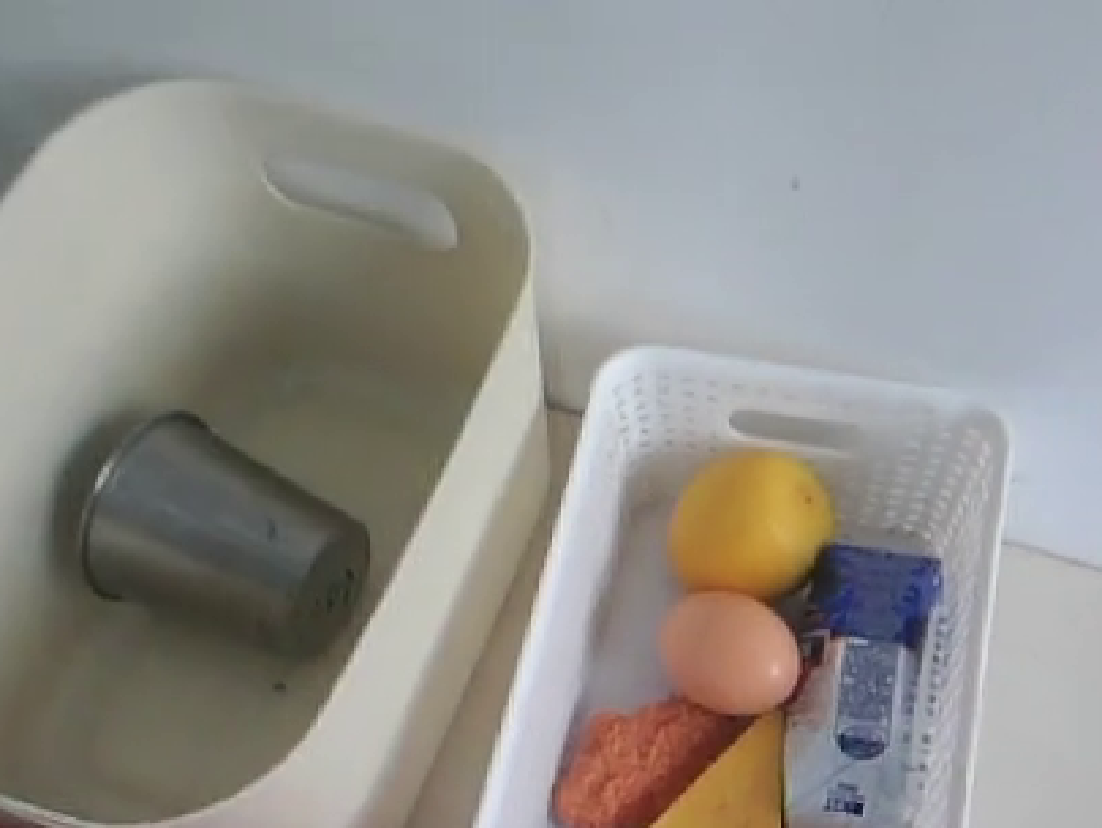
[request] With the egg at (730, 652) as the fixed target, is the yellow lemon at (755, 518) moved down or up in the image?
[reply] Down
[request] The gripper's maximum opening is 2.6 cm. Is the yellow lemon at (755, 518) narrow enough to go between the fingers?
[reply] No
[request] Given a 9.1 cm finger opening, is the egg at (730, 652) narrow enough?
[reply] Yes
